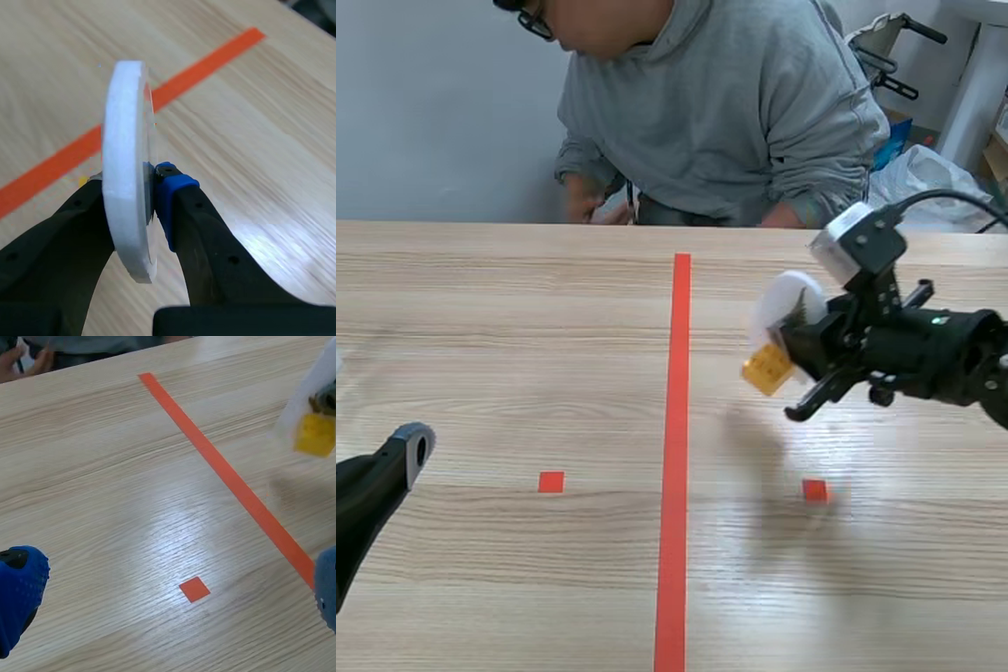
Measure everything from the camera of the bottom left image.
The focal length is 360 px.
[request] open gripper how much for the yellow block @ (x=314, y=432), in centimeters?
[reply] 3.5 centimeters wide.
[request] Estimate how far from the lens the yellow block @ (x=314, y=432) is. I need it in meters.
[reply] Around 0.330 meters.
